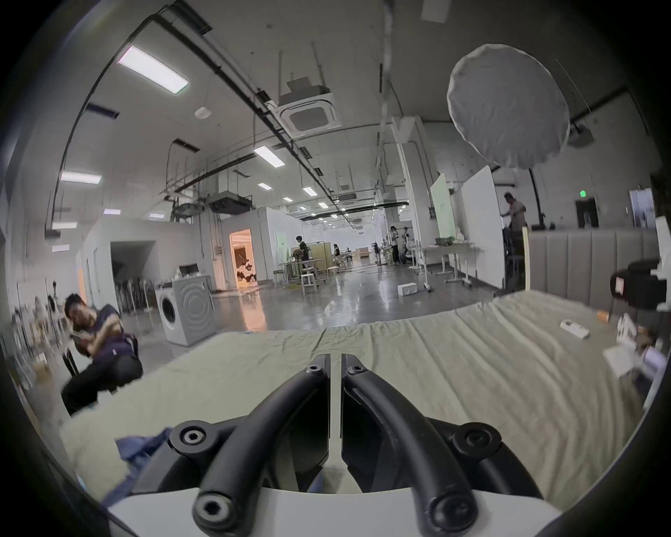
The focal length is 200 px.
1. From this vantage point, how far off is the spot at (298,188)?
7628 millimeters.
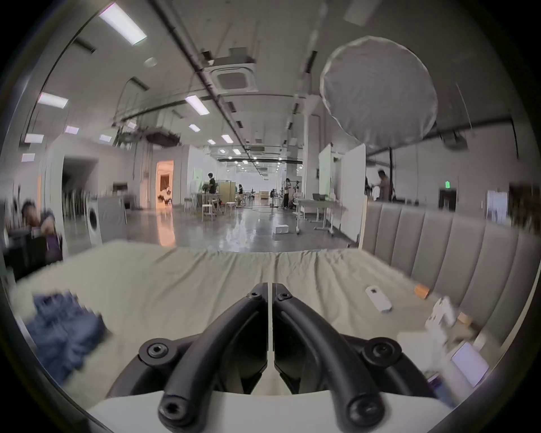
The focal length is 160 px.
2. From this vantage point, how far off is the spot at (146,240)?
2527 millimeters.
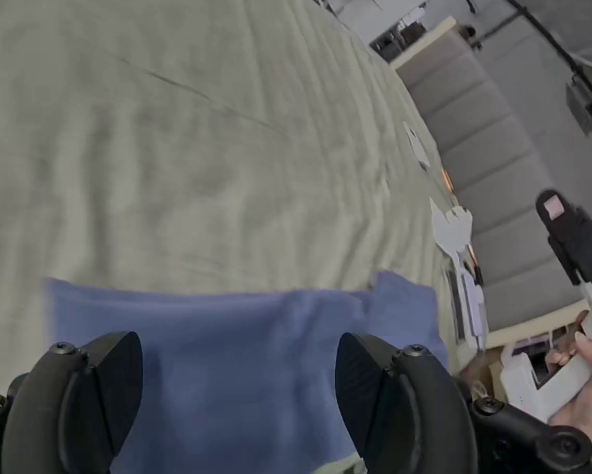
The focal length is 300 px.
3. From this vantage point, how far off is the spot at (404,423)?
67 millimeters.
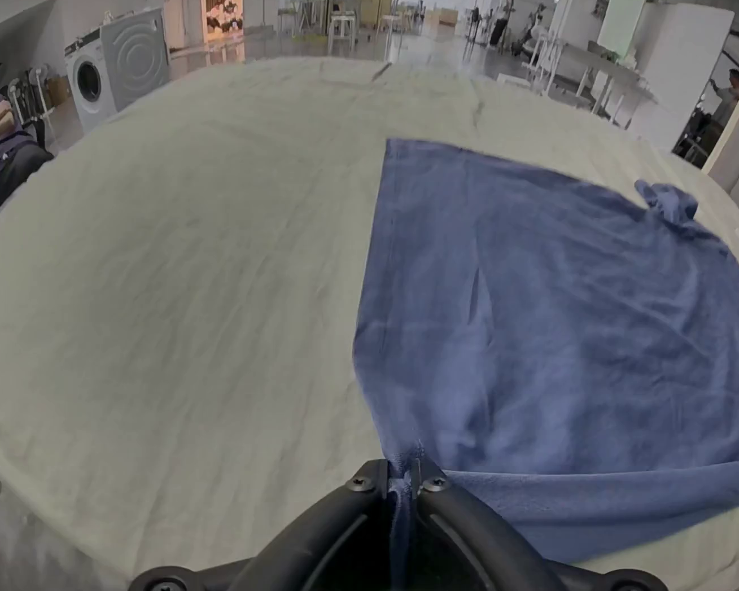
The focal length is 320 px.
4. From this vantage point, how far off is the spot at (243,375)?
188 millimeters.
